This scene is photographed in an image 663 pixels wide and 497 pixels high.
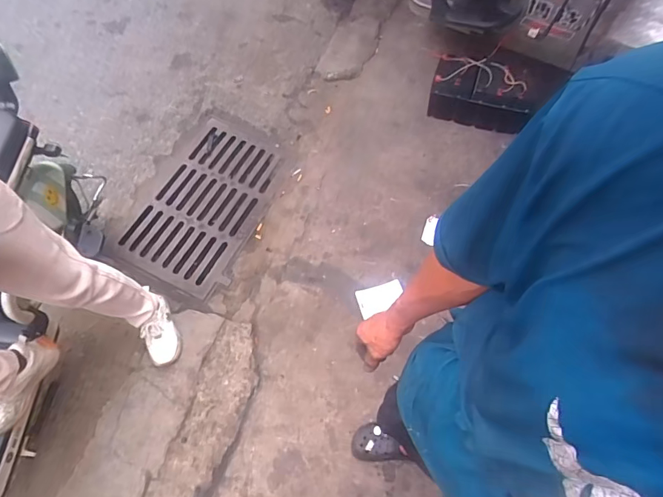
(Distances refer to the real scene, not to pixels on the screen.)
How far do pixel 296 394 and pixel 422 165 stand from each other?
3.069ft

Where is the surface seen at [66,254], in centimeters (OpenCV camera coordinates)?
(-63.9, 1.5, 105.8)

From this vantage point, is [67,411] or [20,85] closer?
[67,411]

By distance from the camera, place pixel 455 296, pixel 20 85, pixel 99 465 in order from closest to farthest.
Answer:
pixel 455 296
pixel 99 465
pixel 20 85

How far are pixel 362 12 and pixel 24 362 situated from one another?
1.788m

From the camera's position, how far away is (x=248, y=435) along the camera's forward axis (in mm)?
1320

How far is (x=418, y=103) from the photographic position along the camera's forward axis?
174.6 cm

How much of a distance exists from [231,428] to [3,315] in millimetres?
700

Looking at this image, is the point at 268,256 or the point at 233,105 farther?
the point at 233,105

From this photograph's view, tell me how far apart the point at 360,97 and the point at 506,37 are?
606 millimetres

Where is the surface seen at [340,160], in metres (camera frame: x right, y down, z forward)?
(0.035, -0.346, 1.728)

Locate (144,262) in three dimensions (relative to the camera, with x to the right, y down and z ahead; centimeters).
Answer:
(-68.3, 5.2, 160.0)

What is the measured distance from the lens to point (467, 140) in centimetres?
165.5

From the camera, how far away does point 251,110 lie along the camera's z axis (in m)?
1.854

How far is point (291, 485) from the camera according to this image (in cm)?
122.6

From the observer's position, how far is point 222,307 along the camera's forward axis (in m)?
1.537

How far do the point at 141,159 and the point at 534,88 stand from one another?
4.903 feet

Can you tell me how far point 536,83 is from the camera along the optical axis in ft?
4.935

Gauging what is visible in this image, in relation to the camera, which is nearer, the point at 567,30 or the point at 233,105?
the point at 567,30

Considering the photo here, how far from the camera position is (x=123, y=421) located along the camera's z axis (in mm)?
1328

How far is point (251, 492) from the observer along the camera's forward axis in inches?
48.40

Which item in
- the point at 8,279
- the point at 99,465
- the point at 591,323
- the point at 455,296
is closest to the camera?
the point at 591,323

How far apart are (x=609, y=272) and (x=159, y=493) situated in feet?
4.560
